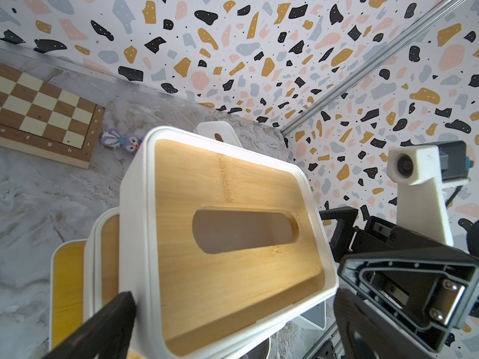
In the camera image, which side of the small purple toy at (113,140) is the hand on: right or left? Right.
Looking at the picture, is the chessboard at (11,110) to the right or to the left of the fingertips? Left.
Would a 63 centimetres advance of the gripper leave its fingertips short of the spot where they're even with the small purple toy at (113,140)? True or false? False.
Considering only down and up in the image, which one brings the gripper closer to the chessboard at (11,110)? Up.
